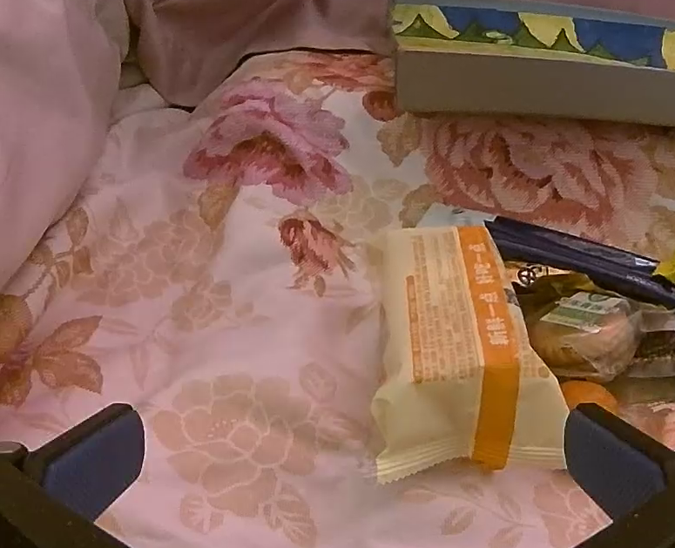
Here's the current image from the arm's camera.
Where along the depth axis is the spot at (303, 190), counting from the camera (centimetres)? 39.4
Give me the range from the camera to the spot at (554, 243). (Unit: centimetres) 36.0
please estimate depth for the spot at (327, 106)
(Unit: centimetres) 40.5
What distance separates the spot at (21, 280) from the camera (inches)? 11.5
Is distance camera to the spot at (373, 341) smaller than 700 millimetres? yes
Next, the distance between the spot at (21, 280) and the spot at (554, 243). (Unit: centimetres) 28.8
